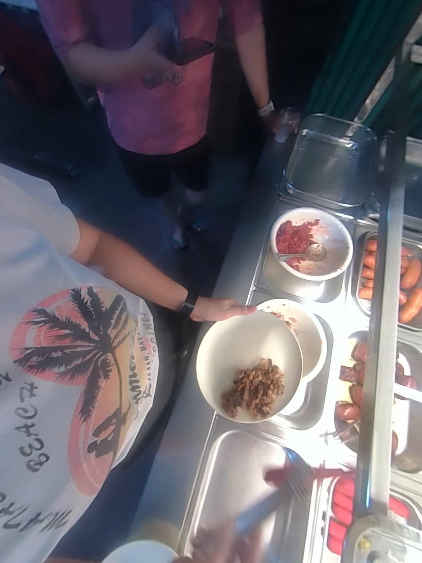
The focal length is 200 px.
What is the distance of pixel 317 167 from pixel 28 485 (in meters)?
1.155

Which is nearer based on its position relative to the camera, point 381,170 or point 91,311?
point 91,311

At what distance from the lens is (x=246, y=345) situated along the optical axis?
439mm

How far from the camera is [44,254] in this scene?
0.631 feet

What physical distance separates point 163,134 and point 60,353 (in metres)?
0.811

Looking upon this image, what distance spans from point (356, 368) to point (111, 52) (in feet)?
3.552

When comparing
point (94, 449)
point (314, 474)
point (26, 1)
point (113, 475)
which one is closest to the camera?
point (94, 449)

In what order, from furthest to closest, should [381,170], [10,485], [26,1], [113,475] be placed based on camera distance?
1. [26,1]
2. [381,170]
3. [113,475]
4. [10,485]

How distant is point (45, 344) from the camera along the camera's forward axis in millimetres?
176

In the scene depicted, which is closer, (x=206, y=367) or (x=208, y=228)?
(x=206, y=367)

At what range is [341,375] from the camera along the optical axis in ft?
1.831

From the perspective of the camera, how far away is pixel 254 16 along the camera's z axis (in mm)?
555

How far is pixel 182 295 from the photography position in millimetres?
399

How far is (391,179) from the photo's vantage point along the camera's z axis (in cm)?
79.1

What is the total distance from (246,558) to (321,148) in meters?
1.113

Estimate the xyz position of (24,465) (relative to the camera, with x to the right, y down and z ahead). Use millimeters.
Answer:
(-141, 139, 153)

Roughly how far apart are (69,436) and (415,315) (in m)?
0.832

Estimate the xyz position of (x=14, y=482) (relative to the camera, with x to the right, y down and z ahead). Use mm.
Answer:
(-143, 146, 147)

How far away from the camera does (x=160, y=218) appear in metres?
1.633

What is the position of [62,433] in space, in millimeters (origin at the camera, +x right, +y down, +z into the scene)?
(-127, 130, 173)

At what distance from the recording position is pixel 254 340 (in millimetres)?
441

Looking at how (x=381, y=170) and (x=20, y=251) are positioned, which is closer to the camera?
(x=20, y=251)

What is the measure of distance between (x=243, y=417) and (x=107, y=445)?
0.291 metres
